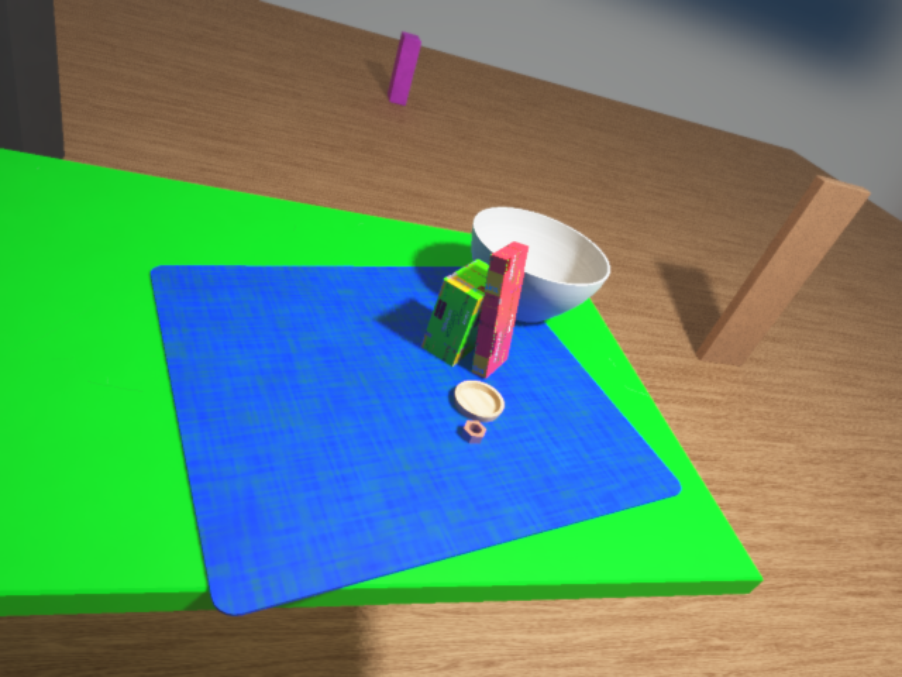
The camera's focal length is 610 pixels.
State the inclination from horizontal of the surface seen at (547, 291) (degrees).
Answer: 78°.
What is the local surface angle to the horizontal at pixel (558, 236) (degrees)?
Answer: 77°.
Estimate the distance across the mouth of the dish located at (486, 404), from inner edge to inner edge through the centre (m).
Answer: 0.04 m.
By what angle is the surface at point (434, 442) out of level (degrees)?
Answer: 0°.
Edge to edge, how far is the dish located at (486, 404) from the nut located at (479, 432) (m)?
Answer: 0.01 m.
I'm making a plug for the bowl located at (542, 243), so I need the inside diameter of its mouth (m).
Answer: 0.17 m.
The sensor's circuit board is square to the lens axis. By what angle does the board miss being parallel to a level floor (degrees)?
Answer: 55°.
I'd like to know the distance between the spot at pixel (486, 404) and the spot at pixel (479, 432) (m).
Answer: 0.05 m.
